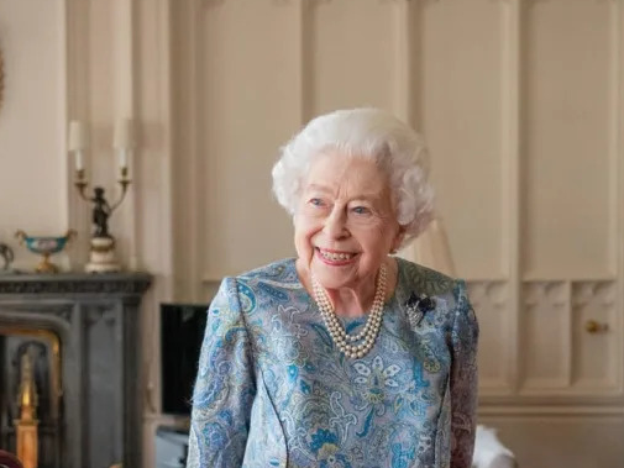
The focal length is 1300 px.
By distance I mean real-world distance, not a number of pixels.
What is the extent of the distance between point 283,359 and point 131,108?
494 cm

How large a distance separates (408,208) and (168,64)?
492 cm

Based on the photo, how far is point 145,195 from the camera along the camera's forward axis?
22.6ft

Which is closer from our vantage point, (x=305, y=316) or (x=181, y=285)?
(x=305, y=316)

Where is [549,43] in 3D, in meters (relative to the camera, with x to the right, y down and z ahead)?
(1.28, -1.02, 7.04)

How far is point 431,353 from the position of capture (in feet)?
6.69

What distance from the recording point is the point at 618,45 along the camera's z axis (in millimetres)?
7006

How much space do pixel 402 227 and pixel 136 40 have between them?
16.2ft

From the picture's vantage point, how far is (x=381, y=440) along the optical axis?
1.98 m

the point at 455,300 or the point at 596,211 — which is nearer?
the point at 455,300

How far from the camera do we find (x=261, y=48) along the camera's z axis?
704 centimetres

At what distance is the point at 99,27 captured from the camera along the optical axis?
692 centimetres

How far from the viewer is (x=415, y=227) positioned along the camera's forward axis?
2133mm

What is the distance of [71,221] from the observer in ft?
22.4

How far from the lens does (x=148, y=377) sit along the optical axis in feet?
22.6

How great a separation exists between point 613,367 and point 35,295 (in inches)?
123

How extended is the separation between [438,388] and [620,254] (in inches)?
205

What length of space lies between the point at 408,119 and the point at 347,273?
16.7 feet

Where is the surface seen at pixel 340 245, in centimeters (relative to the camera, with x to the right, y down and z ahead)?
(4, 2, 203)

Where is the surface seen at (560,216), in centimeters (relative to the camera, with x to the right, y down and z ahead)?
(135, -9, 706)
